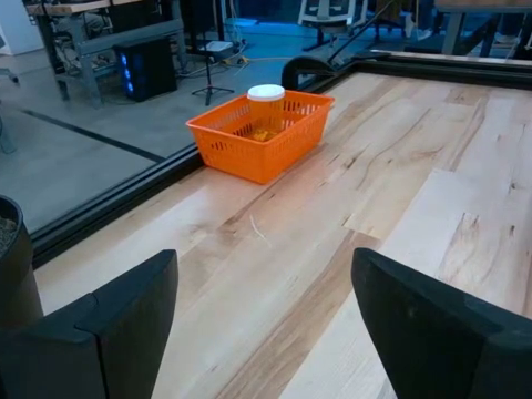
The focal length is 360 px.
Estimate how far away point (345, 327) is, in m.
0.235
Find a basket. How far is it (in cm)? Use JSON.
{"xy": [253, 160], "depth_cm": 37.3}
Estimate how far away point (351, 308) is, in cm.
24.7
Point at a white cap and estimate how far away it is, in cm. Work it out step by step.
Position in the image: (266, 93)
Edge pixels: (247, 93), (284, 93)
Size in the image = 284 - 247 = 37 px
Real size ≈ 4.4 cm
Depth = focal length · real size / size in the image = 360 · 4.4 / 37 = 42.8 cm
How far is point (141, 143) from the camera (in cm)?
248.3
